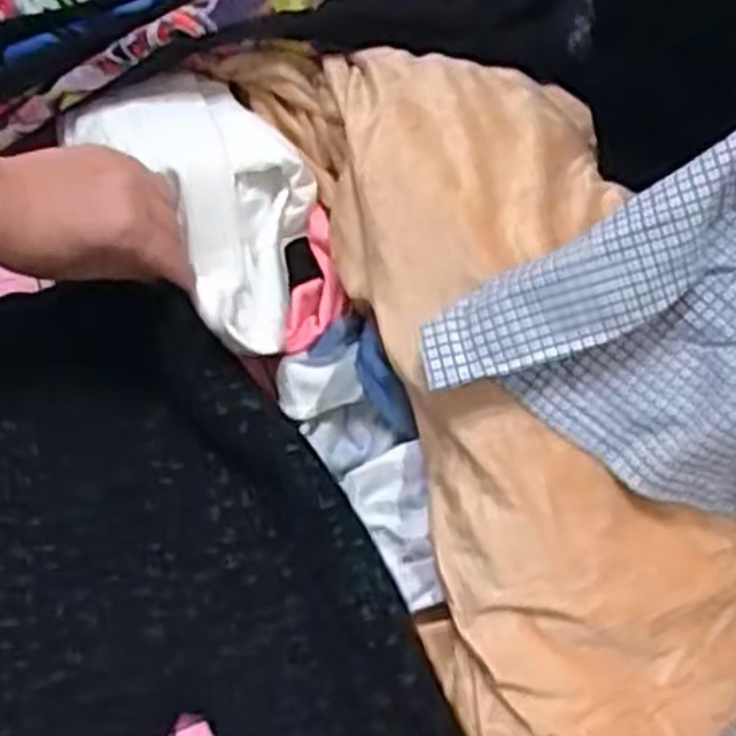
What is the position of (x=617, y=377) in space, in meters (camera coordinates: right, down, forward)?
(0.127, 0.004, 0.525)

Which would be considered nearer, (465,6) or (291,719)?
(291,719)

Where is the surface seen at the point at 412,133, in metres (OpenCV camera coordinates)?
(0.026, -0.138, 0.581)

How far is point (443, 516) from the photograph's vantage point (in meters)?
0.566

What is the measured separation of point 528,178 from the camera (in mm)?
568

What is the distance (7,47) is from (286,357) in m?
0.279

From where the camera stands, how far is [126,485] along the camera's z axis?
1.953 feet

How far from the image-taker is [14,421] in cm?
60.2

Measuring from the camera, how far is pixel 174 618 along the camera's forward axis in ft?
1.836

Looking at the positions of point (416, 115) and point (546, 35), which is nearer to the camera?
point (416, 115)

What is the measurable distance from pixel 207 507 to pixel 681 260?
0.301 meters

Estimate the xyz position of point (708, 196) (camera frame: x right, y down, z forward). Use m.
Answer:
(0.163, -0.083, 0.489)

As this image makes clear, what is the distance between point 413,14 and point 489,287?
21.7 cm

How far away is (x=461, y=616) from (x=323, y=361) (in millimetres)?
176

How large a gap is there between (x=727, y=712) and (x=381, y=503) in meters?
0.207

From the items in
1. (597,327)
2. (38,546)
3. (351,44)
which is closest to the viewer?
(597,327)

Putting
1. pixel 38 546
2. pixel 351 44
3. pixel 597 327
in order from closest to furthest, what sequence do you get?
1. pixel 597 327
2. pixel 38 546
3. pixel 351 44

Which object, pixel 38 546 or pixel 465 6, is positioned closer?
pixel 38 546

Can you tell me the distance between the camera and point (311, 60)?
64.2 centimetres

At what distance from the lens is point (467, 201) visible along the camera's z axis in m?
0.550

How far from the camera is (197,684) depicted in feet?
1.783

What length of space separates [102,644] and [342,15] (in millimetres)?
403

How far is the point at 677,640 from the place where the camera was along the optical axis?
21.58 inches
